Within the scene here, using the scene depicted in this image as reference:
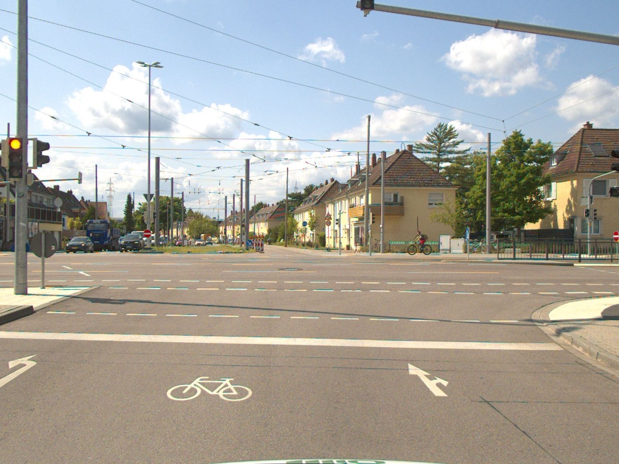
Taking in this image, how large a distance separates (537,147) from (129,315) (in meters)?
44.0

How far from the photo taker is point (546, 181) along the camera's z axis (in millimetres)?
47349

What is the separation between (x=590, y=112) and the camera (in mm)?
13274

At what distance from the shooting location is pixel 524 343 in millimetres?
8913

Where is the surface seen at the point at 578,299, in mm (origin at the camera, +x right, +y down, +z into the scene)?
(5992, 1437, 14001)

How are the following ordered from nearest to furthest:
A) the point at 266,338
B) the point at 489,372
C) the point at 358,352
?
the point at 489,372 < the point at 358,352 < the point at 266,338

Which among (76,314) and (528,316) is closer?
(76,314)

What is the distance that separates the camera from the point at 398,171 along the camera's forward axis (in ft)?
212

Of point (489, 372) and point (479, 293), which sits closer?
point (489, 372)

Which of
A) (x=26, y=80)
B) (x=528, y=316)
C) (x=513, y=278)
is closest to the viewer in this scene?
(x=528, y=316)

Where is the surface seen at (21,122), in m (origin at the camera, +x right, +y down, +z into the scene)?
(-6.08, -2.20, 13.12)

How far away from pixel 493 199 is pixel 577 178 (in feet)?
21.3

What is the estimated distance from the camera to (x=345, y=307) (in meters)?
12.2

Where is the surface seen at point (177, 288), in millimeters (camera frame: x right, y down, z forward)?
(-3184, 1298, 15055)

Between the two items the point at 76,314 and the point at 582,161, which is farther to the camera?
the point at 582,161

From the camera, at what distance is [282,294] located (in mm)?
14161

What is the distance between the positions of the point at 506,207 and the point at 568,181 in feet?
18.0

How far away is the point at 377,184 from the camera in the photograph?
63.3 m

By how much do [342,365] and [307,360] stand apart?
0.51 metres

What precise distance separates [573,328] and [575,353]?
1556mm

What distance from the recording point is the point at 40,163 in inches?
519

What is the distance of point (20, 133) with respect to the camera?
43.0 ft

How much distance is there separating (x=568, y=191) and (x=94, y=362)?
49.4 metres
